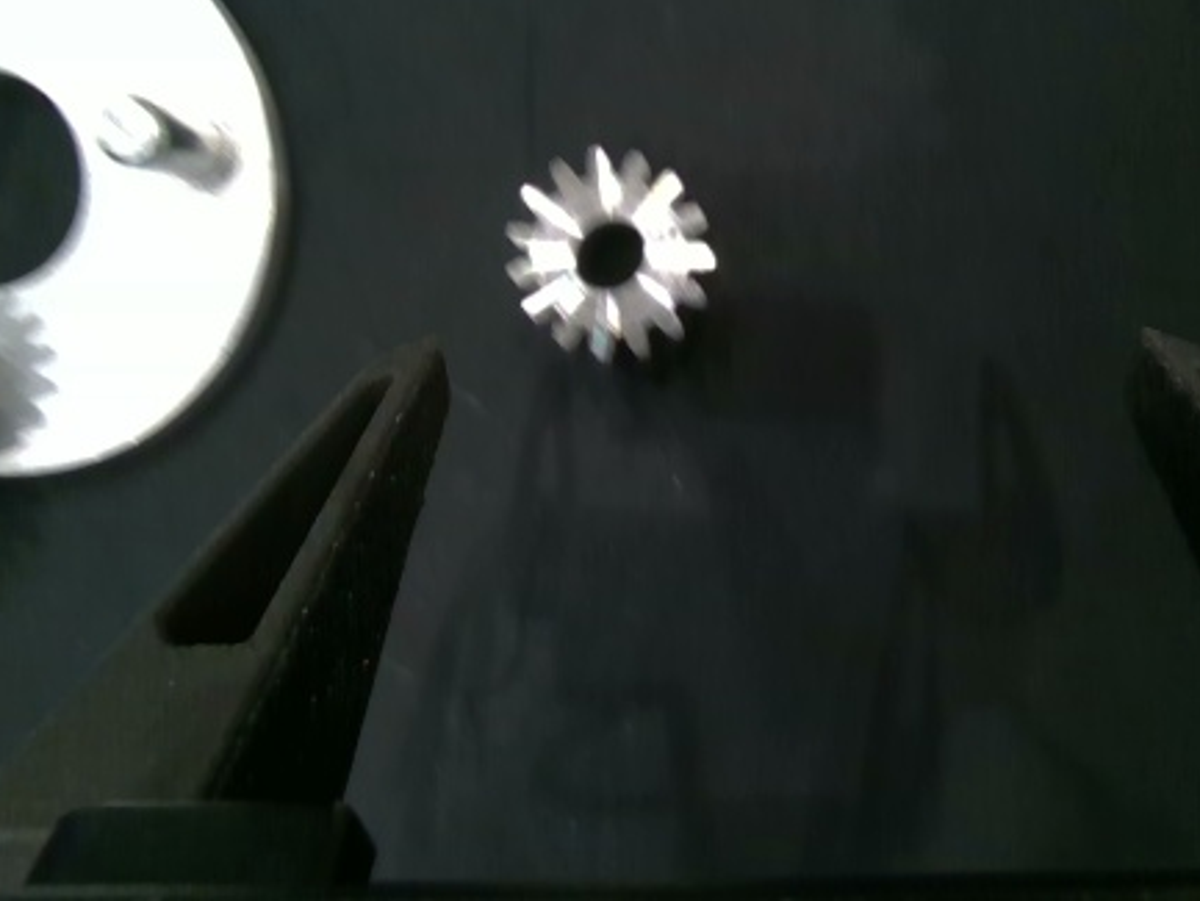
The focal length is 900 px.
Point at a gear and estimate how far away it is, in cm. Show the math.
Position in the image: (611, 261)
Opposite edges: (525, 303), (692, 205)
Size in the image = sqrt((692 - 525)**2 + (303 - 205)**2) = 194 px
Real size ~ 4.0 cm
Depth = focal length * real size / size in the image = 900 * 4.0 / 194 = 18.6 cm
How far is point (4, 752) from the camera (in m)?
0.228
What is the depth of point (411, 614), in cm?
22.0
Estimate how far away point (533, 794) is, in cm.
22.2
